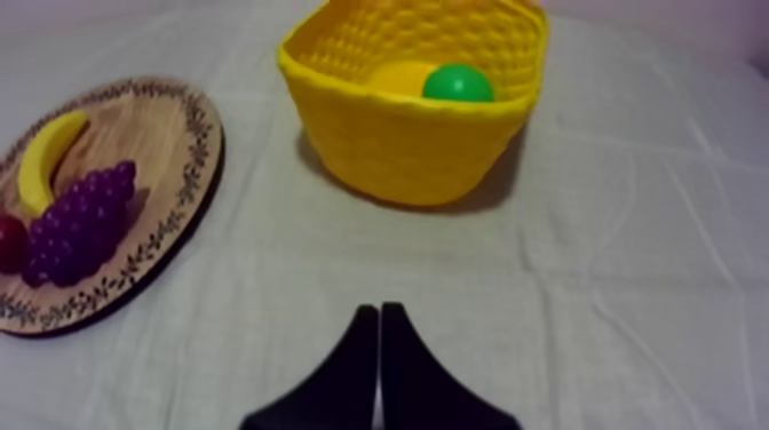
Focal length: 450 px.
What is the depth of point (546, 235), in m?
0.327
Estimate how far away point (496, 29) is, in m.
0.393
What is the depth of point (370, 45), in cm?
41.8
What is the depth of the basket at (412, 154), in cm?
29.6
